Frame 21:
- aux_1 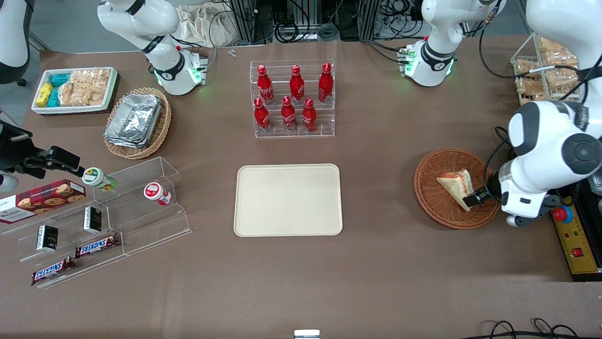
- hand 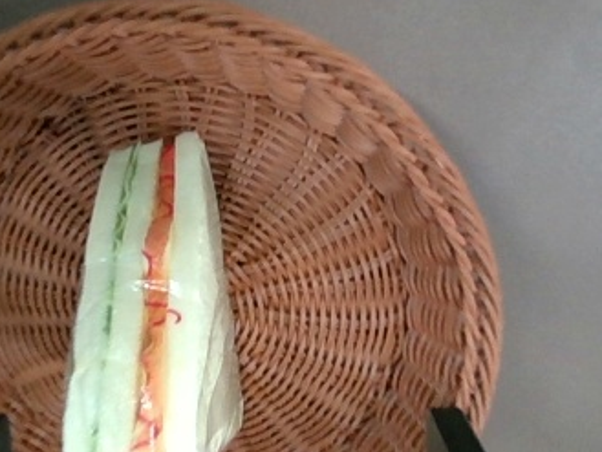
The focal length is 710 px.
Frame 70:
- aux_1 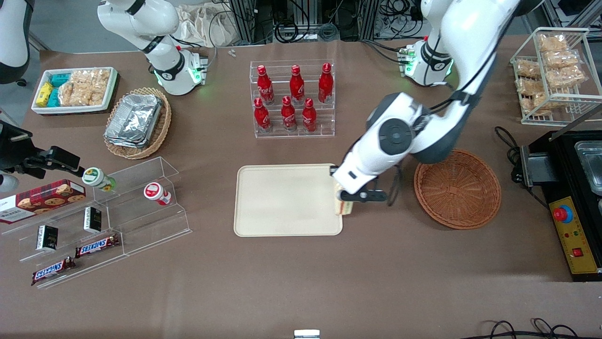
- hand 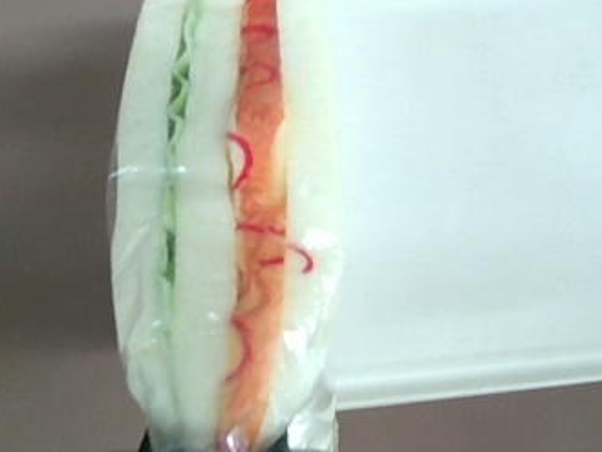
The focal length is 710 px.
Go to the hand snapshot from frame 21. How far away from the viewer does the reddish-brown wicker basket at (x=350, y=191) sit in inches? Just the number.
13.2
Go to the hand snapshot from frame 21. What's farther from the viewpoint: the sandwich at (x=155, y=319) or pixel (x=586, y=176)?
pixel (x=586, y=176)
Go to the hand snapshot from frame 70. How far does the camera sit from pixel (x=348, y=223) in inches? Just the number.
14.1
